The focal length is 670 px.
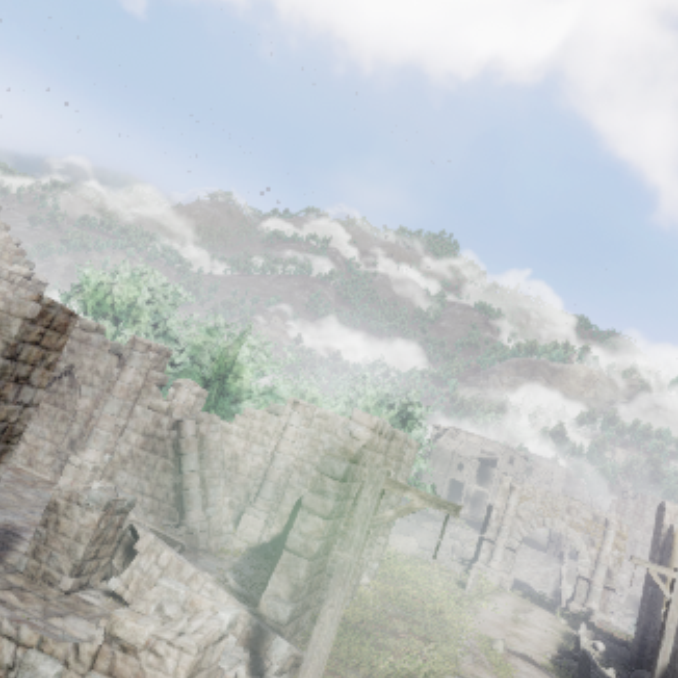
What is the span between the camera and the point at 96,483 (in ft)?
82.6

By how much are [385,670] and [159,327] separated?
110 feet

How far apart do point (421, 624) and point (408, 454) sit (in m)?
6.62

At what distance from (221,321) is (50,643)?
89.1ft

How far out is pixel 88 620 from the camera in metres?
14.2

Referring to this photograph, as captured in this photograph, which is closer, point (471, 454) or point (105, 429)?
point (105, 429)

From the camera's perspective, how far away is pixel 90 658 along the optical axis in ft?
32.7

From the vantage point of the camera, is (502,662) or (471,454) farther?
(471,454)

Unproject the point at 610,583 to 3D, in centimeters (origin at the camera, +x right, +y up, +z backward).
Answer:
(1538, -1354, -3857)

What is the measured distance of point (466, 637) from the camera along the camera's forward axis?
24192 millimetres

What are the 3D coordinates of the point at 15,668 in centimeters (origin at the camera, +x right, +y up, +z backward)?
(-452, -457, -1015)

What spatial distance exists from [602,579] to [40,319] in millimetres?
36326

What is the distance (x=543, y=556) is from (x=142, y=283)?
36834 mm

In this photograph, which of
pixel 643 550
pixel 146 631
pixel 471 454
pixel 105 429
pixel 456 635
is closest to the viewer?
pixel 146 631

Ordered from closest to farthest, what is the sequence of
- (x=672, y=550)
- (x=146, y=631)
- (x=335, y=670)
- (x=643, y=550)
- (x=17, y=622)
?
(x=146, y=631), (x=17, y=622), (x=335, y=670), (x=672, y=550), (x=643, y=550)

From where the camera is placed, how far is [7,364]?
11.0 metres

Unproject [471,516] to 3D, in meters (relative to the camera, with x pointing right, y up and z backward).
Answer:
(15.97, -20.76, -81.55)

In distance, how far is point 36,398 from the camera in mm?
11966

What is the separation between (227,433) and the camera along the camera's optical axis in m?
30.4

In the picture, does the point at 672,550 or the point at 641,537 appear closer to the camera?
the point at 672,550

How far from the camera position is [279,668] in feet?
46.6

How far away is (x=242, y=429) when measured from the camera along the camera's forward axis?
99.3 feet

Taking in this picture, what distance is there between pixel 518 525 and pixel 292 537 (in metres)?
27.8
